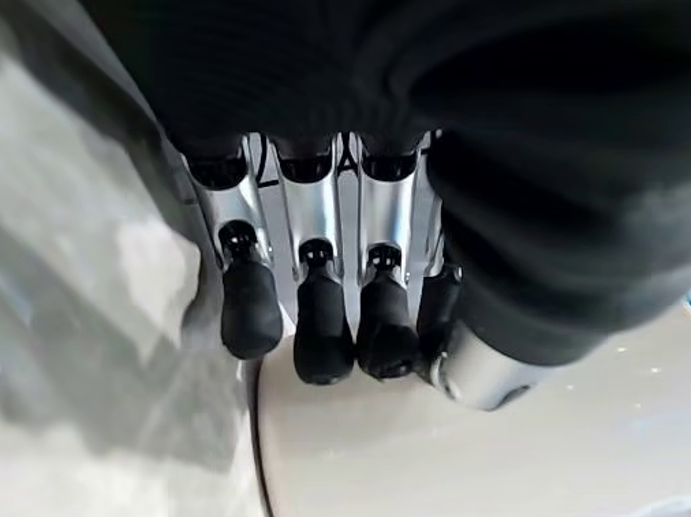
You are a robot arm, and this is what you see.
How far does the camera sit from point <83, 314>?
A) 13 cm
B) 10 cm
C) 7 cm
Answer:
C) 7 cm
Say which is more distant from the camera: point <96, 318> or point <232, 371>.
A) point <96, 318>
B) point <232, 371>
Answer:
B) point <232, 371>
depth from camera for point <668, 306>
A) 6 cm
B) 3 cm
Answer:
A) 6 cm
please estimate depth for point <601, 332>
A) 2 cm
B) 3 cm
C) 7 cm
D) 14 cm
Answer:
C) 7 cm
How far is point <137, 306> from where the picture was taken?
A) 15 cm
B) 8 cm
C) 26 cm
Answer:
B) 8 cm
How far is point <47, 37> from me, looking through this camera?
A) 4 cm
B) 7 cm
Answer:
B) 7 cm
